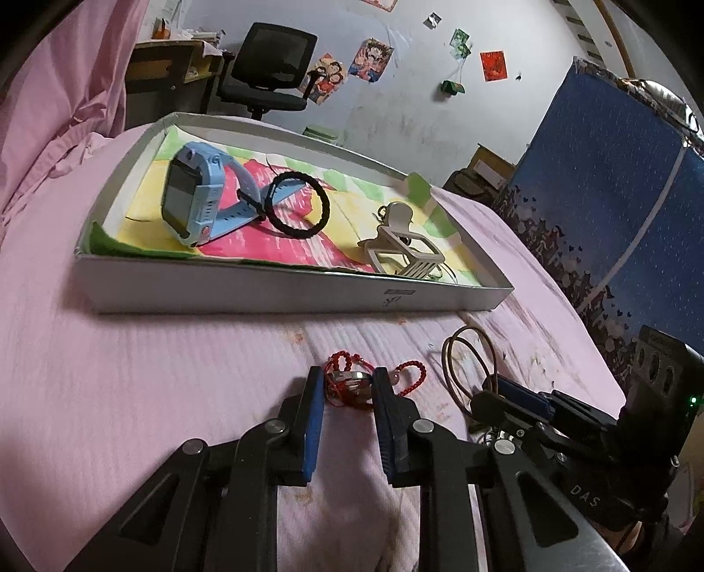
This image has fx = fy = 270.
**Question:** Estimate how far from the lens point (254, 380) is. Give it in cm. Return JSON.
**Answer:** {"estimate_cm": 9.9}

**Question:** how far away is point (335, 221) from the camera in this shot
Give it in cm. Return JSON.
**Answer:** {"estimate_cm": 22.3}

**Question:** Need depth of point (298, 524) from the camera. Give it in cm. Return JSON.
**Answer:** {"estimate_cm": 6.4}

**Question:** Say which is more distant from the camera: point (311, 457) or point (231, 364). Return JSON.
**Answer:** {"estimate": "point (231, 364)"}

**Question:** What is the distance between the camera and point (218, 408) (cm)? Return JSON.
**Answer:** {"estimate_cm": 8.4}

